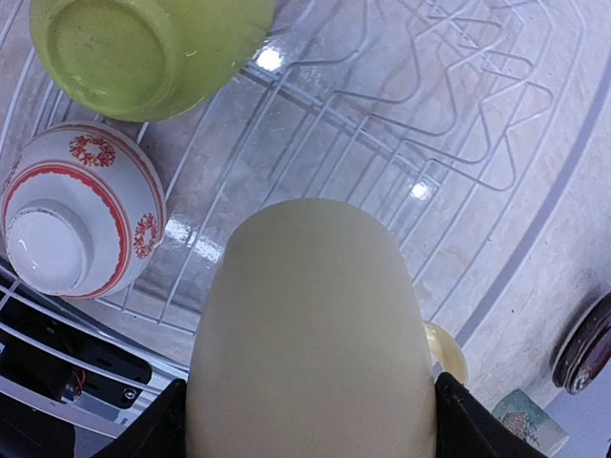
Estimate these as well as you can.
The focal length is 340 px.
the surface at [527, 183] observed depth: 11.7 inches
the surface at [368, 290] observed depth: 3.5 inches
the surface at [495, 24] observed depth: 8.9 inches
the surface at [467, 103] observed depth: 9.7 inches
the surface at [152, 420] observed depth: 2.7 inches
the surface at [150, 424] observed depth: 2.6 inches
